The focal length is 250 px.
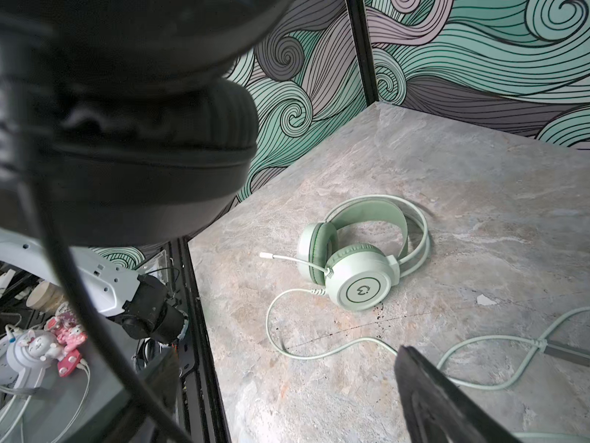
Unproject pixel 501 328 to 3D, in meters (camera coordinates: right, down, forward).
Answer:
(0.260, 0.126, 0.326)

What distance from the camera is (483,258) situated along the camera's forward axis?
0.385 metres

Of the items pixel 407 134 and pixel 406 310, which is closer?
pixel 406 310

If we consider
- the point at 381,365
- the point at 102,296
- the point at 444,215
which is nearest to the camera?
the point at 381,365

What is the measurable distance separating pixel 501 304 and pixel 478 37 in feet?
1.532

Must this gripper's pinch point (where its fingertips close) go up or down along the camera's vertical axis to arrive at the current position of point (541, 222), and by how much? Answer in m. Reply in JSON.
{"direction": "up", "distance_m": 0.048}

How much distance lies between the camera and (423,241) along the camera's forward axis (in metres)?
0.388

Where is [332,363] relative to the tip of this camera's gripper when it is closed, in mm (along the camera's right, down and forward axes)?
(59, 148, 281)

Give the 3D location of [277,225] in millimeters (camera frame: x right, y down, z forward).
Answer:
(-43, 9, 614)

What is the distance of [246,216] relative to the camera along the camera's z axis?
0.686m

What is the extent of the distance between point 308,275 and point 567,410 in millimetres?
311

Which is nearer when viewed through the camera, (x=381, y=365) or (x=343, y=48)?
(x=381, y=365)

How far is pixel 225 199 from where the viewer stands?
0.096 m

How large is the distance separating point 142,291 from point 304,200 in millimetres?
392

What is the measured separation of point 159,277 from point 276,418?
464mm

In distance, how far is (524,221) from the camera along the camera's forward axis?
396 millimetres

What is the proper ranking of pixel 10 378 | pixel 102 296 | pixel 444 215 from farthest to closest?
pixel 10 378 → pixel 444 215 → pixel 102 296

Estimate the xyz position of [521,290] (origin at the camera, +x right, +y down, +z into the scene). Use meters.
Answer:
(0.301, 0.086, 0.343)

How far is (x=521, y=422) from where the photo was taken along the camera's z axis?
0.271 meters

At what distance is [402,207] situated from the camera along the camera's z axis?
0.503 m

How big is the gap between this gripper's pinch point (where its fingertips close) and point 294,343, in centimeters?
35.0

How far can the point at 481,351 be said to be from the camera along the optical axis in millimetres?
319

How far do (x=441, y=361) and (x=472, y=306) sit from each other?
3.45 inches

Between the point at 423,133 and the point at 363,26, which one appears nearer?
the point at 423,133

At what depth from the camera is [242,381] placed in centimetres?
40.9

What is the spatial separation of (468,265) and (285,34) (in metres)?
0.636

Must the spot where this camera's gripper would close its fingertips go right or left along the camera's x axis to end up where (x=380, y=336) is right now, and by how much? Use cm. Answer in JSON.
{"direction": "right", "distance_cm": 12.9}
